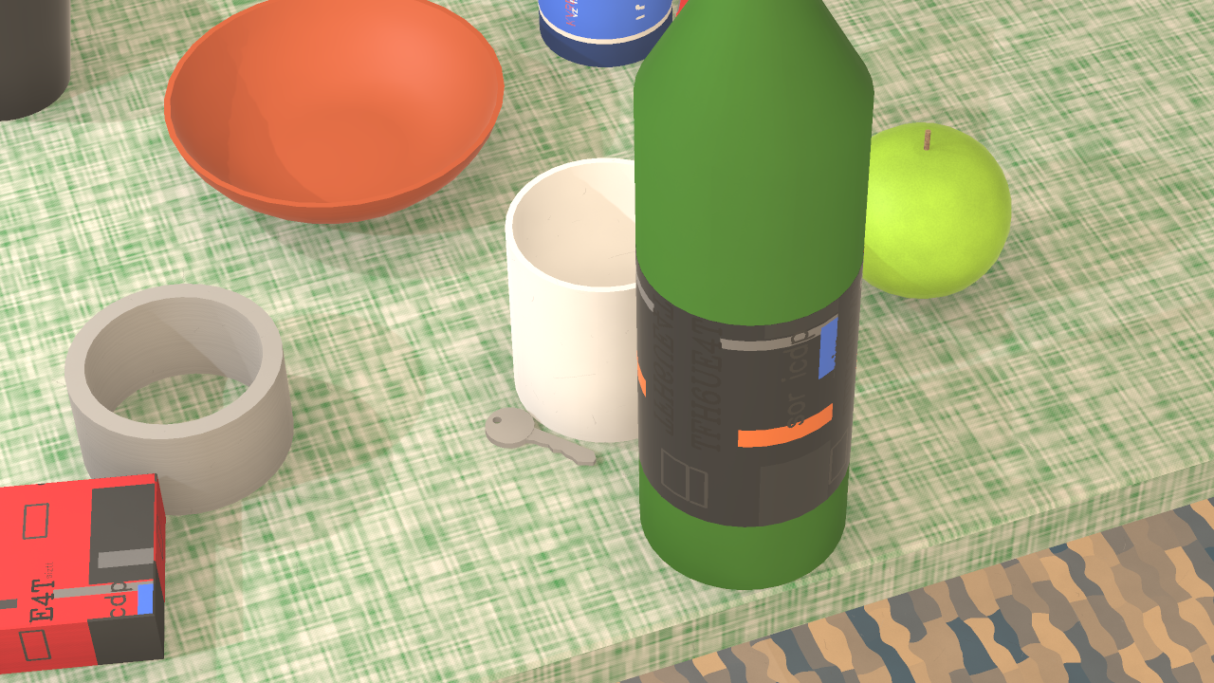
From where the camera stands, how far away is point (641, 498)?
3.760 feet

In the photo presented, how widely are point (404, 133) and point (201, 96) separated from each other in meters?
0.100

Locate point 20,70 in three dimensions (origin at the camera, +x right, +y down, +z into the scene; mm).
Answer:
(-285, -132, 1328)

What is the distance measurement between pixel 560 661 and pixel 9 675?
224mm

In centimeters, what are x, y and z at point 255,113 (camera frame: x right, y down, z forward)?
(-17.2, -11.2, 134.0)

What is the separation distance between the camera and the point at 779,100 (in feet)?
3.153

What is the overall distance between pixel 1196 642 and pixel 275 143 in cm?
84.7

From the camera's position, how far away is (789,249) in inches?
39.28

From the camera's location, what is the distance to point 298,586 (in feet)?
3.737

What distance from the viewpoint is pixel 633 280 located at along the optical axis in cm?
123.2

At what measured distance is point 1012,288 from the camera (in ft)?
4.121

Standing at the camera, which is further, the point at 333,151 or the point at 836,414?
the point at 333,151

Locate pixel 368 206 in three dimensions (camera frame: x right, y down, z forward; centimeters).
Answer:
(-10.9, -6.2, 124.7)

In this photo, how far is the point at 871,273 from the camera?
1.225 m

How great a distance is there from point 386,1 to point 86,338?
10.57 inches

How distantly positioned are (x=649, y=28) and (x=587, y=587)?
1.139ft

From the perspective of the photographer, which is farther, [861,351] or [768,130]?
[861,351]

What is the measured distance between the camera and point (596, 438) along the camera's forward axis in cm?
119.2

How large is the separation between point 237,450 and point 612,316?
16.8 cm

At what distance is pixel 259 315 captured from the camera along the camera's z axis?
3.885ft

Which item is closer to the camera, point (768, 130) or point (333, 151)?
point (768, 130)

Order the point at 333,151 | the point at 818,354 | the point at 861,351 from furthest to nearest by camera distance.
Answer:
the point at 333,151 > the point at 861,351 > the point at 818,354

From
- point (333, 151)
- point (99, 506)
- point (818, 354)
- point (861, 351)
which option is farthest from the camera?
point (333, 151)
